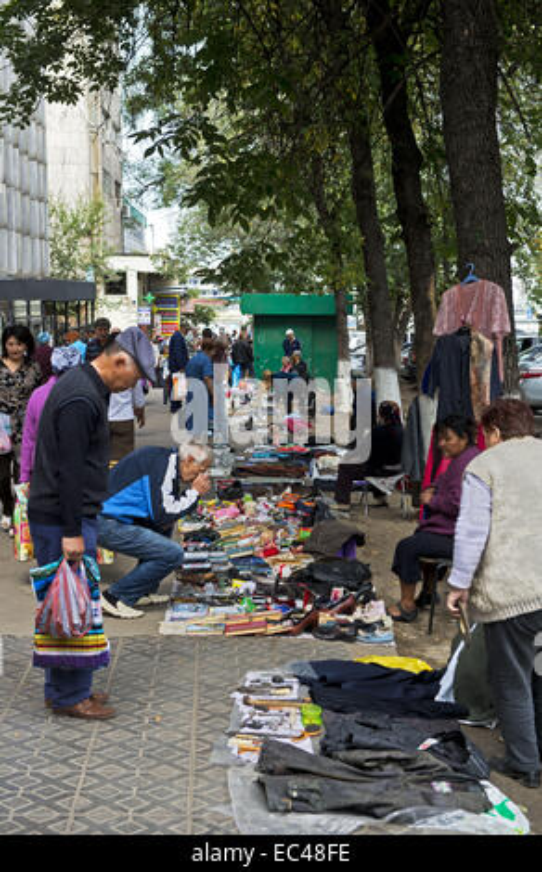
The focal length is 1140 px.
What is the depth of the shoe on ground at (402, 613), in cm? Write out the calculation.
Edge pixels: (390, 614), (417, 614)
Physical size ≈ 20.7 cm
Size in the image = 417 − 390 = 27 px
Distance = focal length × physical size / size in the image = 1140 × 20.7 / 27 = 874.0 cm
